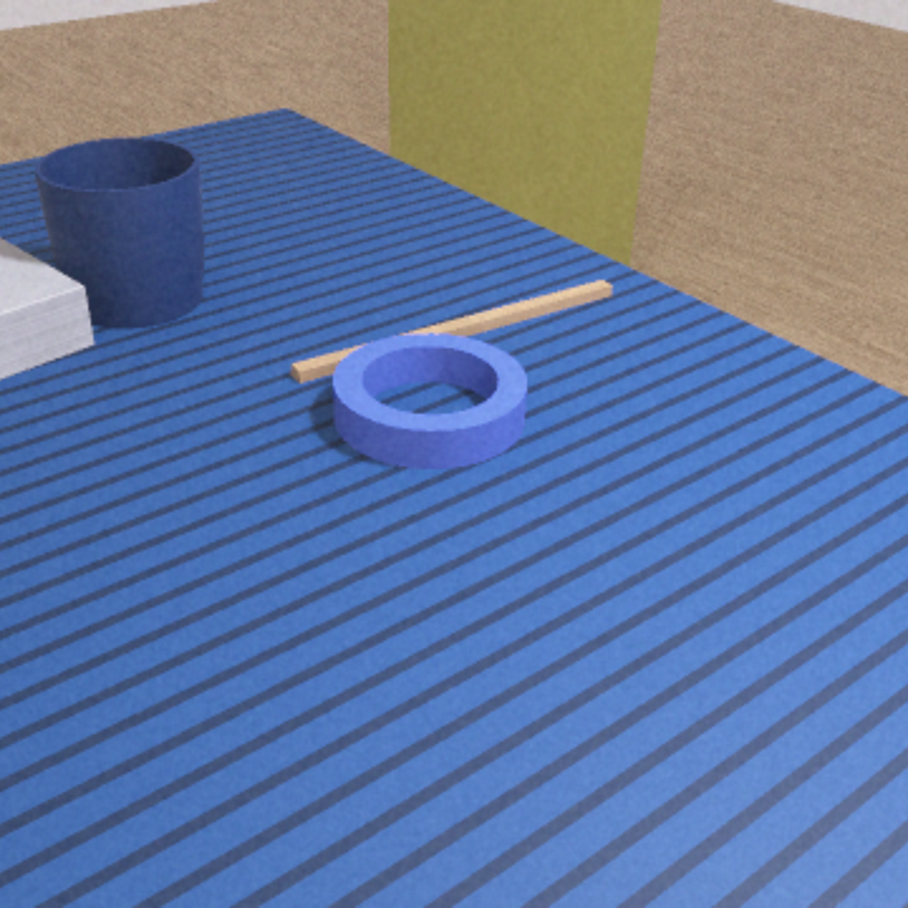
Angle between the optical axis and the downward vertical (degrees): 56 deg
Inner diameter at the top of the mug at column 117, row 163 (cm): 9 centimeters
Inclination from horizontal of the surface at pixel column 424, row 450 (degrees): 90 deg
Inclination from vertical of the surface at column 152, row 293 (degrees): 6 deg
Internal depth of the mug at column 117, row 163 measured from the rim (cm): 9 centimeters
